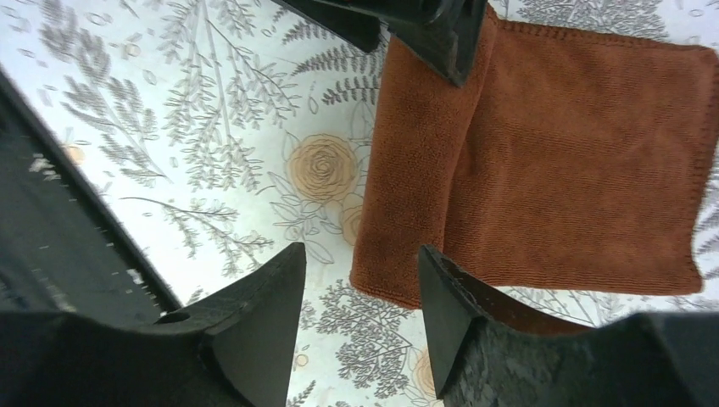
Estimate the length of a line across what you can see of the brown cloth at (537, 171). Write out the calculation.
Real span ≈ 14.6 cm
Endpoints: (525, 286), (554, 28)
Span in pixels = √((554 − 525)² + (286 − 28)²) = 260 px
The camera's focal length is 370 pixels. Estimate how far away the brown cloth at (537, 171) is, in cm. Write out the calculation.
Distance from the camera = focal length × real span / span in pixels = 370 × 14.6 / 260 = 20.8 cm
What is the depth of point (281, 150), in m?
0.209
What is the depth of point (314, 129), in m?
0.209
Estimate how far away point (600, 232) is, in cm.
21.4
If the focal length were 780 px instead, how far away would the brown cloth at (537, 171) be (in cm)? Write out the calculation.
Distance from the camera = focal length × real span / span in pixels = 780 × 14.6 / 260 = 43.8 cm
